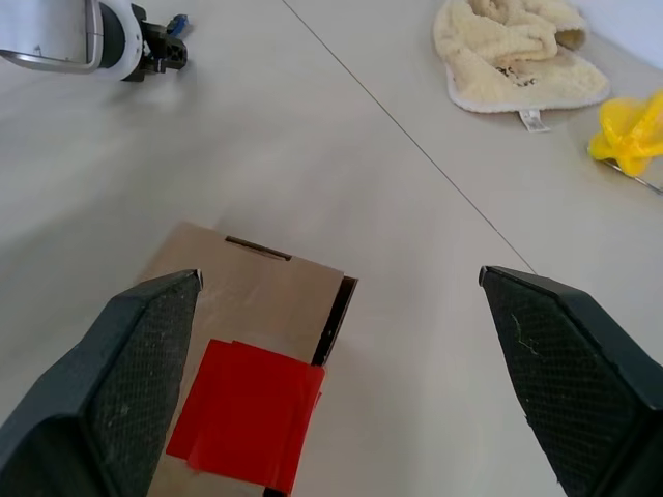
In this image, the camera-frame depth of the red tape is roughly 14.4 cm.
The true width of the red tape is 4.4 cm.
